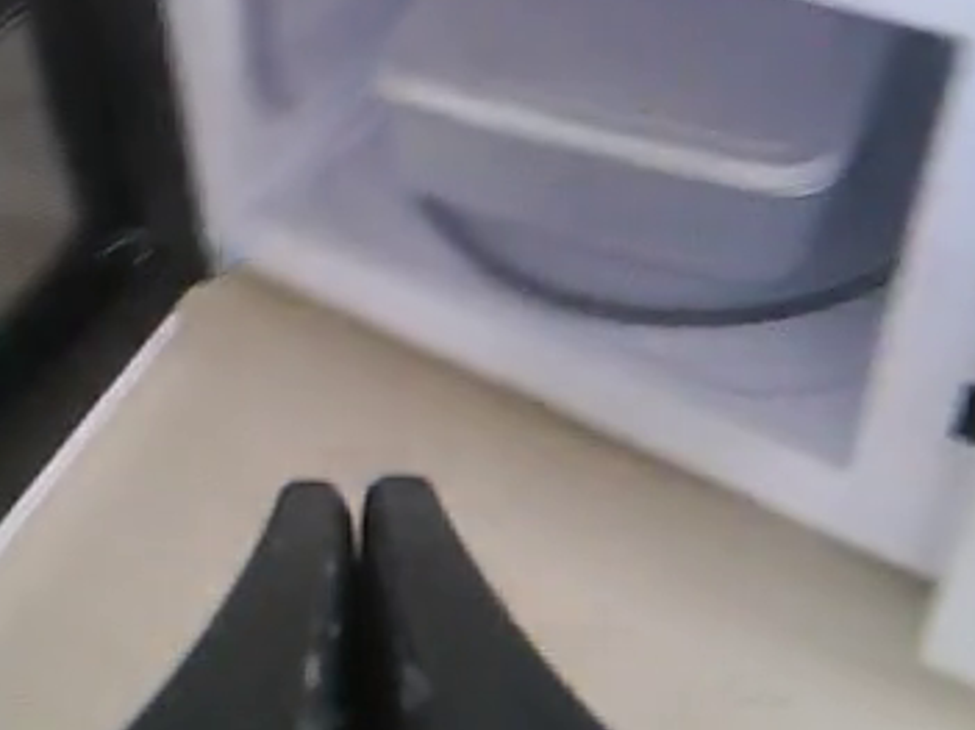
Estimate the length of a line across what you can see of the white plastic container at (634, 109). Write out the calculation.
Real span: about 18.5 cm
Edges: (387, 53), (847, 172)
Span in the image = sqrt((847 - 387)^2 + (172 - 53)^2) = 475 px
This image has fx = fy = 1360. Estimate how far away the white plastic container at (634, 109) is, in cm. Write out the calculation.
Depth = focal length * real span / span in the image = 1360 * 18.5 / 475 = 53.0 cm
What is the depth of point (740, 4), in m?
0.563
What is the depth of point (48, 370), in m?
0.548
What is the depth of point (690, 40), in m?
0.548
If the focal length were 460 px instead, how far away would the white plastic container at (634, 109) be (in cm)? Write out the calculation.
Depth = focal length * real span / span in the image = 460 * 18.5 / 475 = 17.9 cm
